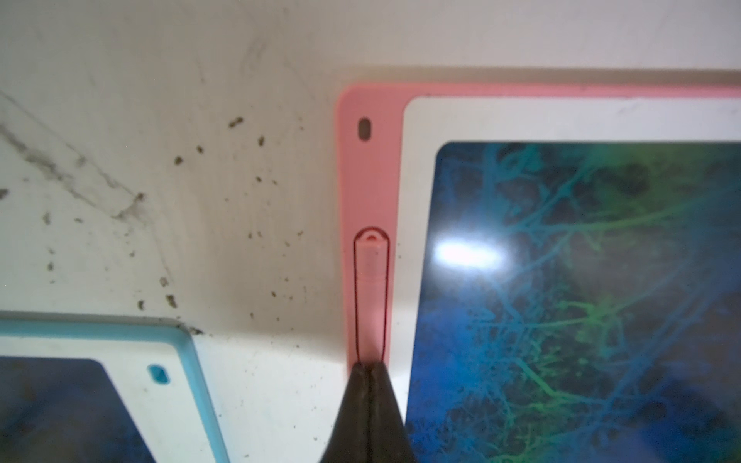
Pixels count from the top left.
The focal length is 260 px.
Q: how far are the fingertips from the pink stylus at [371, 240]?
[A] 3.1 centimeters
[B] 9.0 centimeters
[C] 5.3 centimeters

[C]

